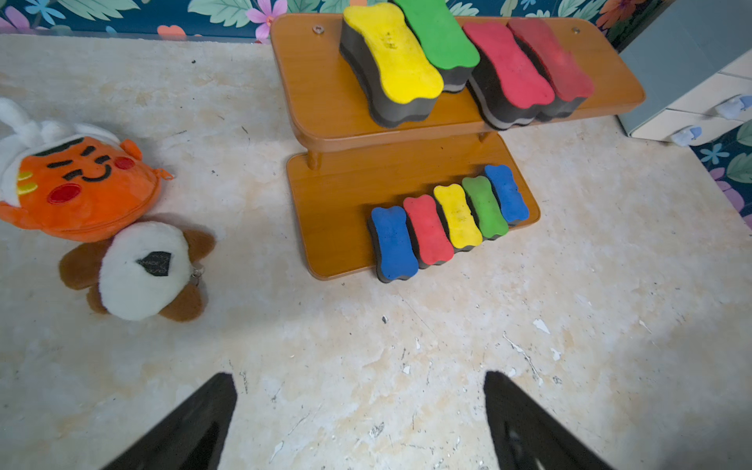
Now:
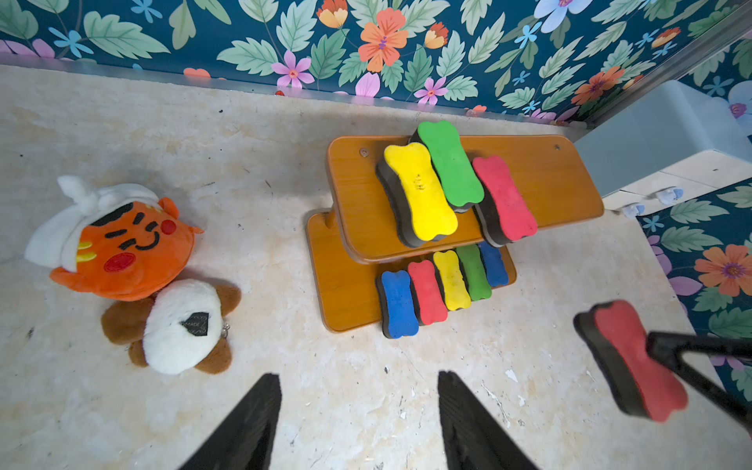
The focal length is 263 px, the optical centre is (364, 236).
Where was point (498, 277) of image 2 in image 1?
[515, 211]
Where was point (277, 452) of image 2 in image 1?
on the gripper
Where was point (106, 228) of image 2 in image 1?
[49, 158]
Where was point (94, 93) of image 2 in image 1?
[63, 52]
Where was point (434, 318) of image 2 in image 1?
[437, 257]
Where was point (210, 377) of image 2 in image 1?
[180, 326]
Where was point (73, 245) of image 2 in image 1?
[12, 176]
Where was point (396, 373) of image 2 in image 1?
[396, 323]
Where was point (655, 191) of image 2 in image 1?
[715, 104]
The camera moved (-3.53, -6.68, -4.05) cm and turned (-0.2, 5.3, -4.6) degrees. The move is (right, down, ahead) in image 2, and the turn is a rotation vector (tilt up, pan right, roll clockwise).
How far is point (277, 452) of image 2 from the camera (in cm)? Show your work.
In image 1: it moves with the camera, so can't triangulate
Depth by eye ≈ 6.6 cm
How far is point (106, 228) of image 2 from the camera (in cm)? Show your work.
In image 1: (49, 158)
Lens distortion: small
Without the rotation = (49, 158) rotated by (0.2, -5.3, 4.6) degrees = (-10, 118)
Parallax in x = -10 - 106 = -116 px
Pixels from centre = -10 - 364 = -374 px
Depth = (focal length * move right - pixels from centre * move ahead) / parallax = (263 * (-3.53) - (-374) * (-4.05)) / (-116) = (-928.39 - 1514.7) / (-116) = -2443.09 / (-116) = 21.1 cm
